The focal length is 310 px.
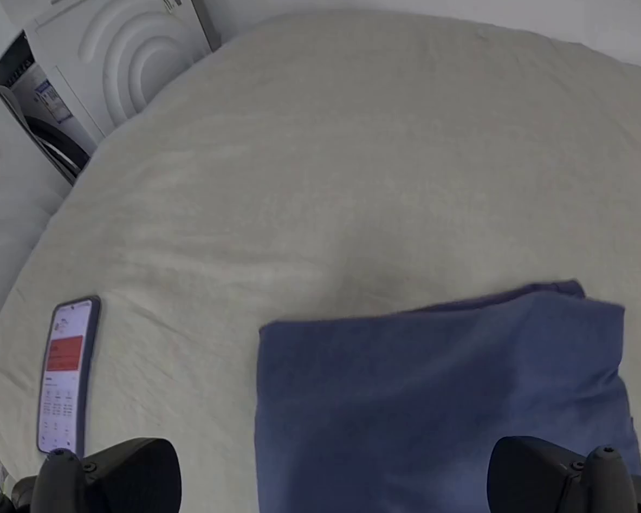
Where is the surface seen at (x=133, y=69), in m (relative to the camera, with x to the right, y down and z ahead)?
(-0.482, -0.498, 0.613)

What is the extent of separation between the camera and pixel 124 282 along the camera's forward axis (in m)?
0.286

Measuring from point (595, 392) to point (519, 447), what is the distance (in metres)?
0.164

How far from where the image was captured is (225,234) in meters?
0.291

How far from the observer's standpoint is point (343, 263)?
252 millimetres

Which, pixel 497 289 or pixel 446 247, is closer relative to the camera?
pixel 497 289

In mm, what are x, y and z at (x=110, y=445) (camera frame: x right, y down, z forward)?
(-193, 162, 199)

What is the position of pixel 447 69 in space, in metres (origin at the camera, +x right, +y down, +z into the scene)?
(0.199, -0.311, 0.417)

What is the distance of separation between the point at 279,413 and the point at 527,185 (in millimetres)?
309

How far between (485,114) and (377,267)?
0.270 m

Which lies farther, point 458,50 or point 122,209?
point 458,50

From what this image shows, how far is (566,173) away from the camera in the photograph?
266mm

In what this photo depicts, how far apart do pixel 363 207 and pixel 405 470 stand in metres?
0.217

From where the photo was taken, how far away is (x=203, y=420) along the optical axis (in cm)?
20.0

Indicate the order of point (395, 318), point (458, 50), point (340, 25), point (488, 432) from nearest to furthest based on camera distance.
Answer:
point (488, 432)
point (395, 318)
point (458, 50)
point (340, 25)

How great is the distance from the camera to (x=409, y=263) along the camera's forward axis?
0.242 m

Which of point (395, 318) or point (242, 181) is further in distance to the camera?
point (242, 181)

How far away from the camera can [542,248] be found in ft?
0.743

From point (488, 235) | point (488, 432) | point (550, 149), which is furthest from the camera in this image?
point (550, 149)

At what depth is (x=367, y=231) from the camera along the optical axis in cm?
26.5

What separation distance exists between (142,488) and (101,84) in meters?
0.822

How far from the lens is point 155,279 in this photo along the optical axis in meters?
0.279

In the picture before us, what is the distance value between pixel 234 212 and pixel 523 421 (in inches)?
12.14
